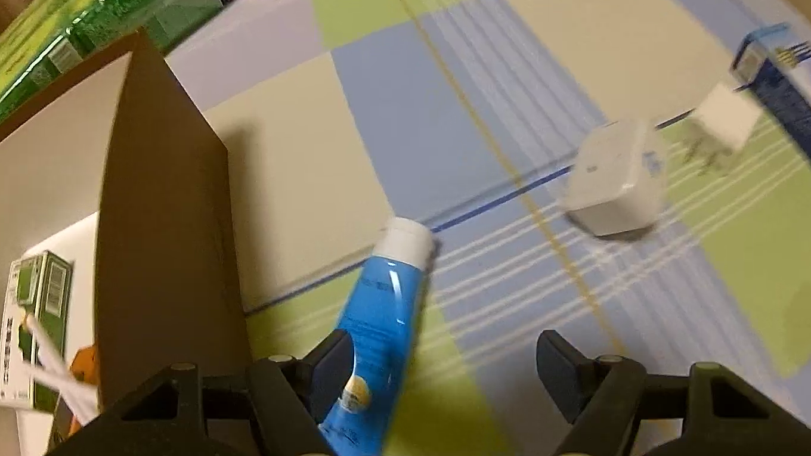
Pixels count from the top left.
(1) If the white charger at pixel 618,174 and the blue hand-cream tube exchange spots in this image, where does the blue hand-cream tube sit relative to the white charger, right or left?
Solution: Right.
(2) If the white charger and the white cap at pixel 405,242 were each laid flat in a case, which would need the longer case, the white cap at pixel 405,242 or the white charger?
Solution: The white charger.
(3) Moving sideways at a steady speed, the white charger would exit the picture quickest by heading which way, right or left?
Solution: Right.
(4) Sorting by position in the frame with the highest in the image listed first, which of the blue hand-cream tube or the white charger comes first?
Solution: The white charger.
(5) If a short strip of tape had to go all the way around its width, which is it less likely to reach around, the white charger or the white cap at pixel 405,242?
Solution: The white charger.
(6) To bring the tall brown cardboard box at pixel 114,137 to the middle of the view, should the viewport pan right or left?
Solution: Left.
